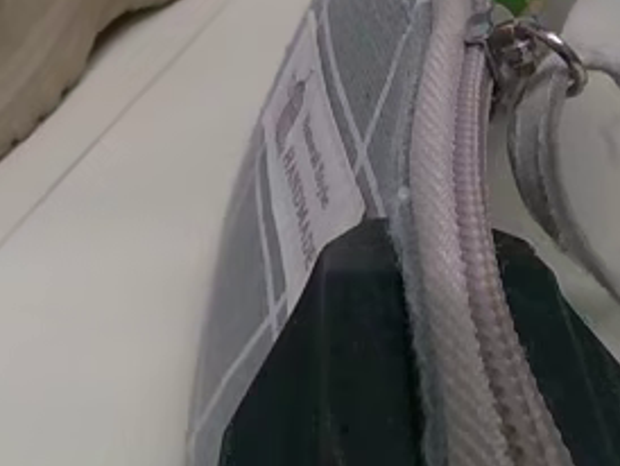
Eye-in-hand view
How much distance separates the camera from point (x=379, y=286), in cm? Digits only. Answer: 7.6
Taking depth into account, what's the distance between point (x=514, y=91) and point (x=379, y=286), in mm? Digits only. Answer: 38
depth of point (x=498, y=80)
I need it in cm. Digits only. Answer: 9.9
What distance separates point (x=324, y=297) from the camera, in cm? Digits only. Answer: 7.5
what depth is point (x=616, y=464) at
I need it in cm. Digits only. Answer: 6.2
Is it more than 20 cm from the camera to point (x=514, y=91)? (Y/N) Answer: N.
